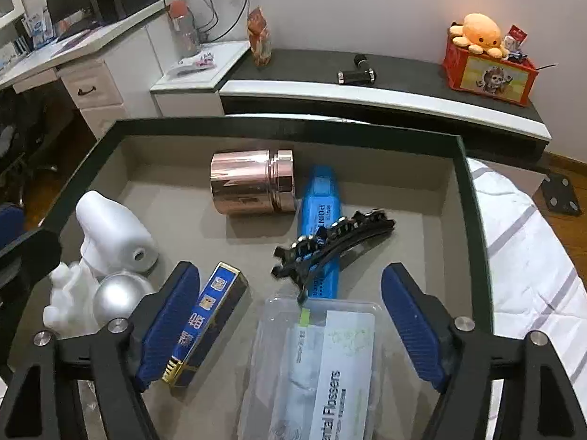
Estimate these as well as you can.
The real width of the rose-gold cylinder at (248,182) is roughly two inches.
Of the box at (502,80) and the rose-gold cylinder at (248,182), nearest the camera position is the rose-gold cylinder.
